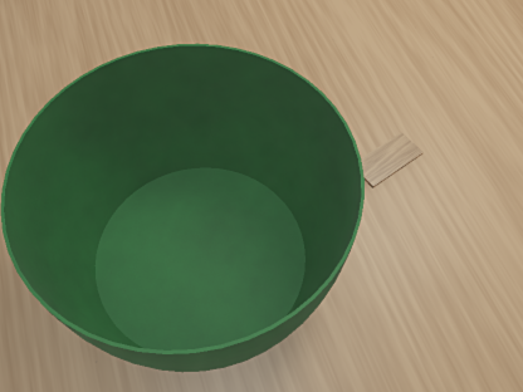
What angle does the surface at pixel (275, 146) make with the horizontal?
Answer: Around 75 degrees.
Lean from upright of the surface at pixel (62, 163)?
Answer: Around 8 degrees.
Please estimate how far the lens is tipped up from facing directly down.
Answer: Around 30 degrees.
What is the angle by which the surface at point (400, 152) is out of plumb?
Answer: Around 90 degrees.
